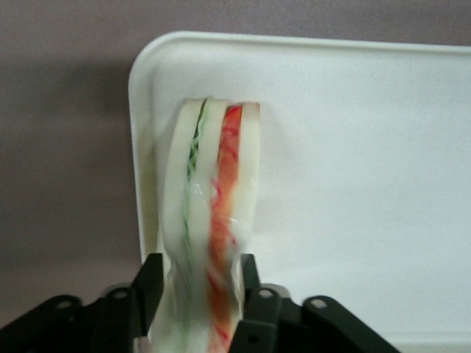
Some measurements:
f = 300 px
* **claw alignment to the sandwich near column 211, row 206:** Right 0.6 cm, then up 4.1 cm
* **EE-frame delta to the cream tray near column 362, row 175:** Right 11.2 cm, then up 4.0 cm, then forward 5.9 cm
